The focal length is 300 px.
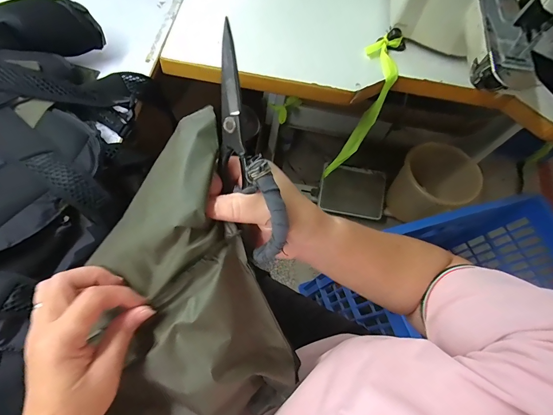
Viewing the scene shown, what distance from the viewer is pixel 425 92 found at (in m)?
0.68

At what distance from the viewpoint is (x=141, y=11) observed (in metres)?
0.69

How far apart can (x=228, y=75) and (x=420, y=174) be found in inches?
48.79

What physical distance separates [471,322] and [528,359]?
0.170 feet

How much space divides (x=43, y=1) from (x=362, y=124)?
66.8 centimetres

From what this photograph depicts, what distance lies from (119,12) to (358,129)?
613 millimetres

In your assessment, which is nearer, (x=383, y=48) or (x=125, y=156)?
(x=125, y=156)

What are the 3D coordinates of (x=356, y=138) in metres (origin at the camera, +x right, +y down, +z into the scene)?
(0.195, -0.170, 0.799)

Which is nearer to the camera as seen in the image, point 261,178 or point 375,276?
point 261,178

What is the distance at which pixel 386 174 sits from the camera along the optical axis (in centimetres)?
137.1

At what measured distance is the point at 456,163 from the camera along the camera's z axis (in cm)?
119.2

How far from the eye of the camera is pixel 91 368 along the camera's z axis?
7.79 inches

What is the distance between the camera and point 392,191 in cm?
127.6

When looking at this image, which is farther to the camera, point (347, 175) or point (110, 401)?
point (347, 175)

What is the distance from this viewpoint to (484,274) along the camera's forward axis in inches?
12.69

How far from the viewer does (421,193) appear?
44.24 inches

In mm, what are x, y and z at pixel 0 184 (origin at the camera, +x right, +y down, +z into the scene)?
(-393, -32, 398)

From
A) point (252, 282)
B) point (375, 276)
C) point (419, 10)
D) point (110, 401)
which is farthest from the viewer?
point (419, 10)

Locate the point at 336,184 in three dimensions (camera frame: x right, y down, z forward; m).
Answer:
(0.231, -0.087, 1.250)

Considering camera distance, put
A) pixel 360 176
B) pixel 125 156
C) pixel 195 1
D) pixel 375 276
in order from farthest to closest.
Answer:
pixel 360 176, pixel 195 1, pixel 125 156, pixel 375 276

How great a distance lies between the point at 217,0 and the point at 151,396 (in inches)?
32.36

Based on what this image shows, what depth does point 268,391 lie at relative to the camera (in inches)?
12.99

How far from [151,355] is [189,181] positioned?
0.15 metres
